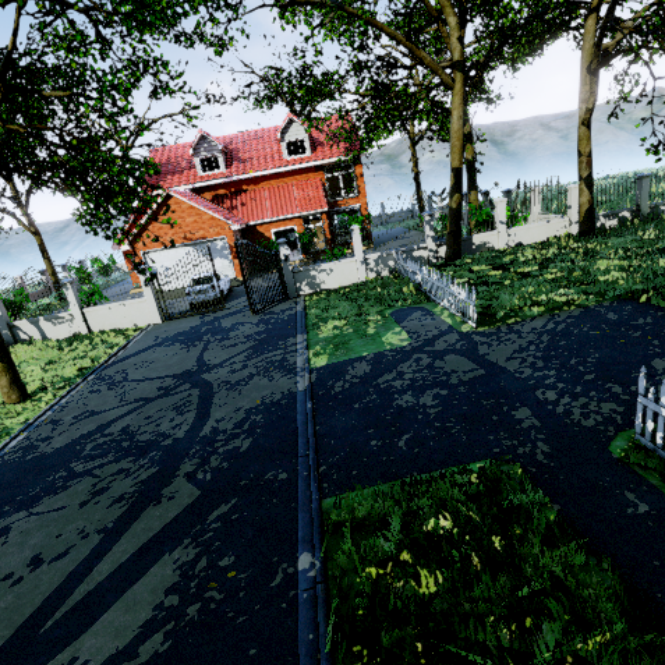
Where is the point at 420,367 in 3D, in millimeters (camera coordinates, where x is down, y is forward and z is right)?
(794, 9890, 1951)

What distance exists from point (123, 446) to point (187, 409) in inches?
65.5

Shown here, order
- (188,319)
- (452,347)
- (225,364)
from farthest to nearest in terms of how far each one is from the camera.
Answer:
(188,319)
(225,364)
(452,347)

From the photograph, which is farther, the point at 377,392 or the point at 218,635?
the point at 377,392

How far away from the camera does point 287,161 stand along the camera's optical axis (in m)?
31.8

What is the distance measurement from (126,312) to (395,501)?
58.8 feet

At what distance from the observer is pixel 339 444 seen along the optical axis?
7.55m

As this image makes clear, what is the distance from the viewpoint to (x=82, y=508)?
7.04 metres

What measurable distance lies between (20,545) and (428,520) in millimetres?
5941

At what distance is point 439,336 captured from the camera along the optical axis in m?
11.6

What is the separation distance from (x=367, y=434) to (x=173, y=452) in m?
3.72

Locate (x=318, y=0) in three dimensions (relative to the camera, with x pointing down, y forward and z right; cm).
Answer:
(-1099, 1570, -47)

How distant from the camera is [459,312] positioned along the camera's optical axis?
12712 mm

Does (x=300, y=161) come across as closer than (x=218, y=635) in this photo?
No

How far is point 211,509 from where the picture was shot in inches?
253

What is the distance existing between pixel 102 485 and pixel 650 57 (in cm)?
1734

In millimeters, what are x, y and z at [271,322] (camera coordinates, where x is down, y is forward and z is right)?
(-330, 16765, -2300)

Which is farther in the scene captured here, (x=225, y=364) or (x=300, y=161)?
(x=300, y=161)

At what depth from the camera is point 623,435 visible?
244 inches

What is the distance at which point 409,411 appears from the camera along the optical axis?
805cm

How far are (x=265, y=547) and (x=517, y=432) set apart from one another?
408 centimetres

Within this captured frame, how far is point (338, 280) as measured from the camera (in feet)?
68.0

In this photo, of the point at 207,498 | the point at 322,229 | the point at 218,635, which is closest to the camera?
the point at 218,635
